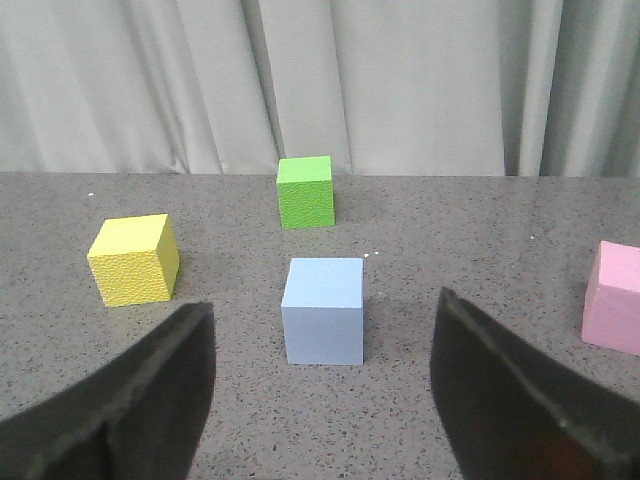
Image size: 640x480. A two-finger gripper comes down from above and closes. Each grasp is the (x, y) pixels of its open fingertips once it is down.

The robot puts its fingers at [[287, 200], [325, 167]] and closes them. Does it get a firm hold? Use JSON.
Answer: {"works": false, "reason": "finger_hits_object"}

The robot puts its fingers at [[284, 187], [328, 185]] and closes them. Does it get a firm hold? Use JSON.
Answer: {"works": false, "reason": "too_narrow"}

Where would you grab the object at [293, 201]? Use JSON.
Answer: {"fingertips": [[272, 195], [341, 189]]}

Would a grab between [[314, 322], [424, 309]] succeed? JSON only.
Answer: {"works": false, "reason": "finger_hits_object"}

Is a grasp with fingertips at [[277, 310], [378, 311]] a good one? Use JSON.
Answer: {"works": true}

